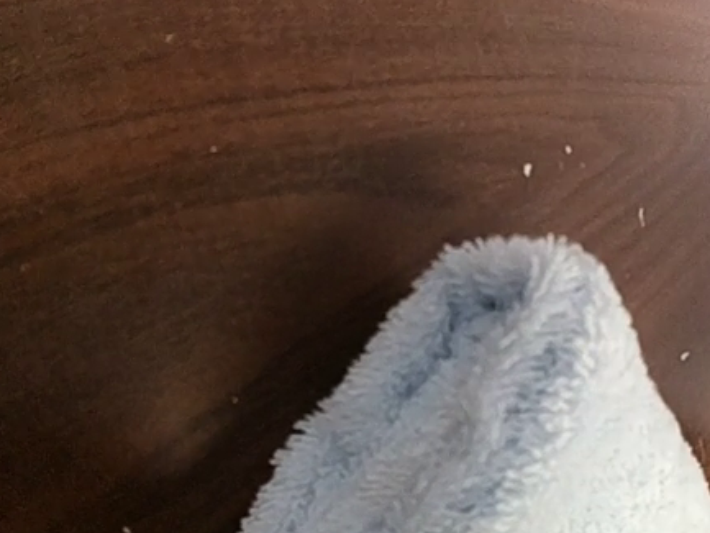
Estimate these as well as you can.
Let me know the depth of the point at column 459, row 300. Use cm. 8.8 cm
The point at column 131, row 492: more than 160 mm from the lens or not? No
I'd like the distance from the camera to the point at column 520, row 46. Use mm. 133 mm
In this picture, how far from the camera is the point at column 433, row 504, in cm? 6.6 cm
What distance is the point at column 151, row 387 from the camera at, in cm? 7.8 cm
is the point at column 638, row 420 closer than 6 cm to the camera No
